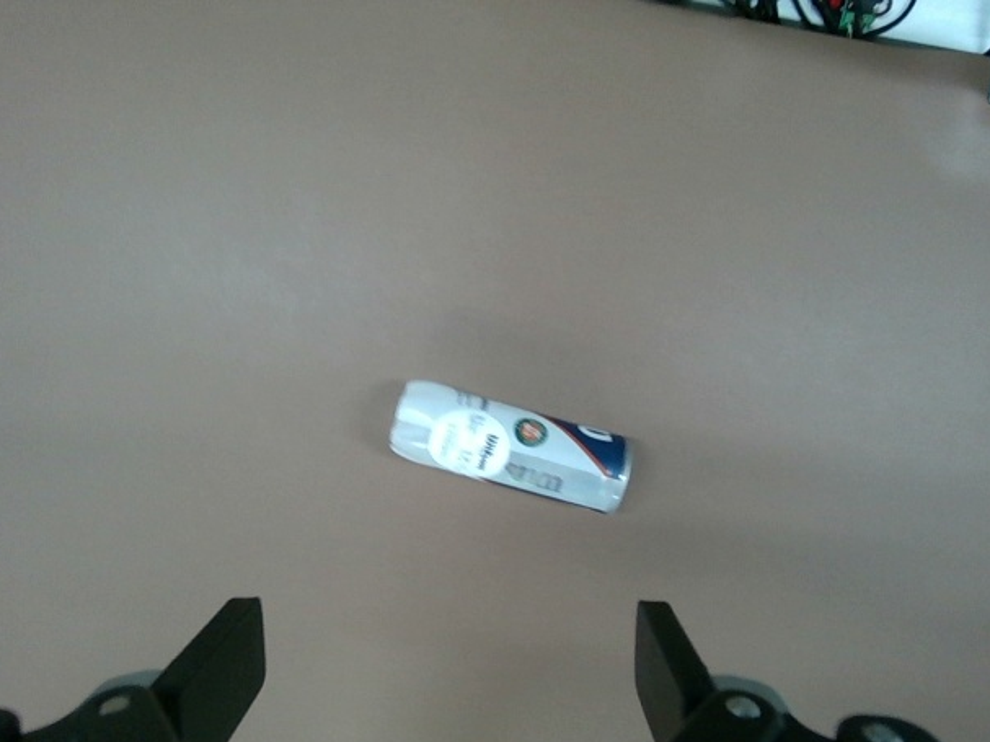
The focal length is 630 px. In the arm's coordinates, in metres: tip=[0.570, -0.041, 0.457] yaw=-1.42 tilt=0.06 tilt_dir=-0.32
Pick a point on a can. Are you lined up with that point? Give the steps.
Can: pixel (464, 432)
Where the gripper would land: (466, 454)
Error right in the picture ≈ -0.002 m
Error up in the picture ≈ 0.020 m
Picture right, in the arm's axes = (cos(yaw), sin(yaw)) = (cos(-1.42), sin(-1.42)) = (0.150, -0.989)
Picture up, in the arm's axes = (-sin(yaw), cos(yaw)) = (0.989, 0.150)
Move = error right * picture right + error up * picture up = -0.002 * (0.150, -0.989) + 0.020 * (0.989, 0.150) = (0.019, 0.005) m
Goal = tip + move = (0.570, -0.041) + (0.019, 0.005) = (0.589, -0.036) m
Length of the move = sqrt(0.019^2 + 0.005^2) = 0.01965 m
Lined up (within 0.02 m)? 0.01965 < 0.02, so yes
